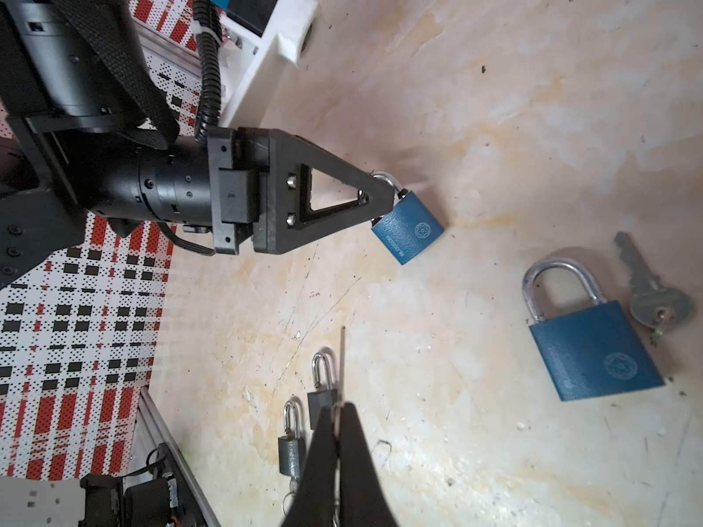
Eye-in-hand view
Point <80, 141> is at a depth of 0.174 metres.
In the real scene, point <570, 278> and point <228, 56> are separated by 0.221 metres, point to point.
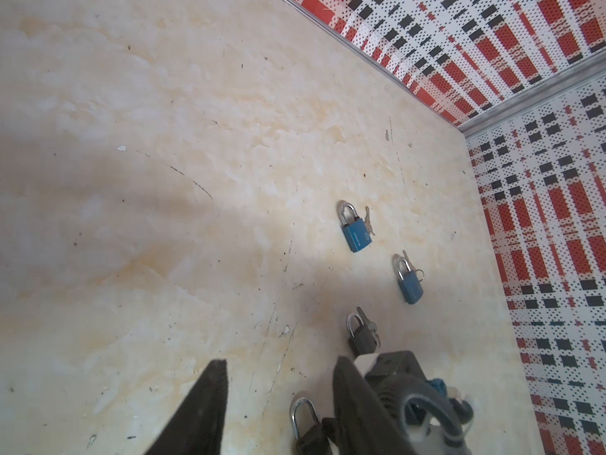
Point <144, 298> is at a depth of 0.209 metres.
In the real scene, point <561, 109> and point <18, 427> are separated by 1.020 metres, point to point.
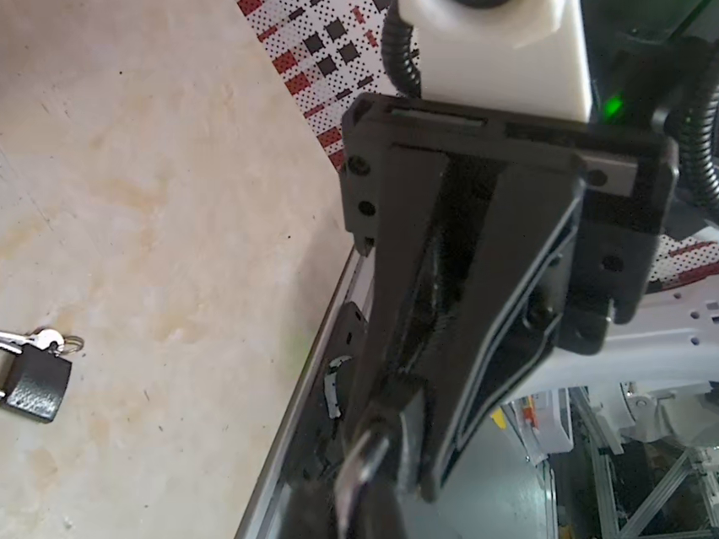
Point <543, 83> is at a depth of 0.157 metres.
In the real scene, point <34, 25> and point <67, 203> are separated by 0.122 metres, point to point.
